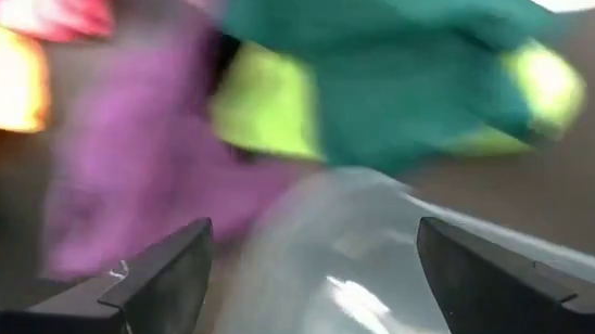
I'd like to know which is nearer the camera: pixel (x=511, y=89) or pixel (x=38, y=135).
A) pixel (x=38, y=135) B) pixel (x=511, y=89)
-> B) pixel (x=511, y=89)
From where this photo was taken, how far away is pixel (x=564, y=201)?
A) 1.2 inches B) 9.3 inches C) 4.6 inches D) 2.3 inches
-> B) 9.3 inches
i need the depth for the green towel at pixel (x=412, y=58)
A) 57.7 inches B) 17.5 inches C) 31.8 inches D) 9.6 inches
-> D) 9.6 inches
What depth would a depth sensor at the camera report for pixel (x=470, y=273)?
A) 3.2 inches B) 2.1 inches C) 4.8 inches
-> A) 3.2 inches
Is pixel (x=533, y=125) less than 20 inches from the camera?
A) Yes B) No
-> A) Yes
Is pixel (x=471, y=10) more distant from the camera than 15 inches?
A) Yes B) No
-> B) No
So how far away from us is pixel (x=574, y=88) in this picture?
A) 9.7 inches B) 15.4 inches
-> A) 9.7 inches
If you stretched a string from the green towel at pixel (x=412, y=58) straight to pixel (x=574, y=88), how long would it be?
A) 7.7 inches B) 4.6 inches
-> B) 4.6 inches
